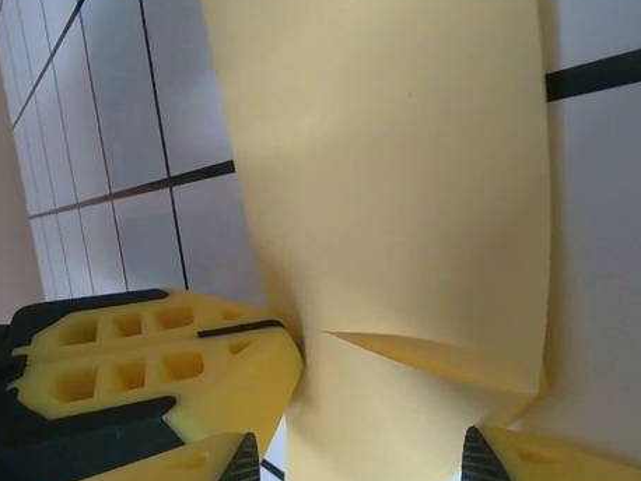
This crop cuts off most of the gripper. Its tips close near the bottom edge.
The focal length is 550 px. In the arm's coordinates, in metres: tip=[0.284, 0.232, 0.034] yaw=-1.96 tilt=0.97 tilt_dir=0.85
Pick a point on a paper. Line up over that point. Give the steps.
Paper: at (375, 35)
Going straight down, the gripper lands at: (451, 421)
Gap right in the picture ≈ -0.019 m
Gap up in the picture ≈ 0.073 m
Picture right, in the arm's axes = (cos(yaw), sin(yaw)) = (cos(-1.96), sin(-1.96)) = (-0.379, -0.925)
Picture up, in the arm's axes = (-sin(yaw), cos(yaw)) = (0.925, -0.379)
Move = gap right · picture right + gap up · picture up = -0.019 · (-0.379, -0.925) + 0.073 · (0.925, -0.379) = (0.075, -0.010) m
New position = tip + move = (0.284, 0.232) + (0.075, -0.010) = (0.359, 0.222) m
Length of the move = √(0.075² + (-0.010)²) = 0.076 m
Lined up before moving (within 0.02 m)? 0.076 ≥ 0.02, so no
